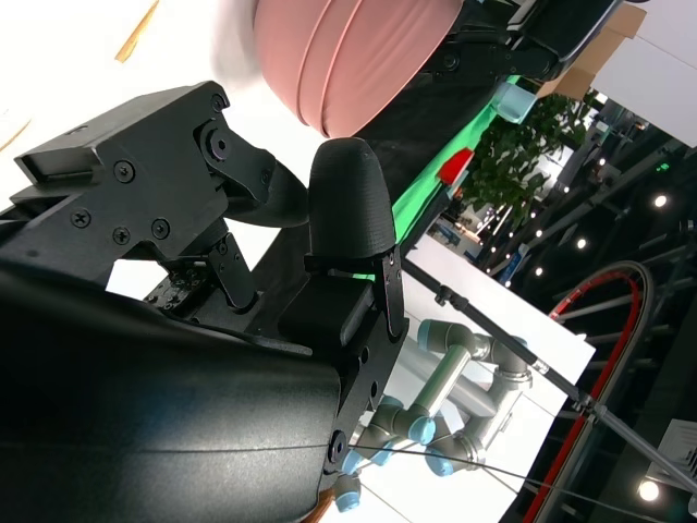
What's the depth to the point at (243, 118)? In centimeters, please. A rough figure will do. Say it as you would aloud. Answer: thirty-three centimetres
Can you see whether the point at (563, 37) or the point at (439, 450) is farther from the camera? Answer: the point at (439, 450)
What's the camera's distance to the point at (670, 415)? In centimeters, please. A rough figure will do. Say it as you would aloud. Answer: two hundred fifty-four centimetres
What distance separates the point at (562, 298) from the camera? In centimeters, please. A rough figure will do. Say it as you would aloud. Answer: four hundred forty-five centimetres
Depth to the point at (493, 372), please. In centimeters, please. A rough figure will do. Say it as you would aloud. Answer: one hundred fifty-six centimetres
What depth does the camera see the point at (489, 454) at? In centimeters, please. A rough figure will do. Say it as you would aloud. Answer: one hundred sixty-seven centimetres
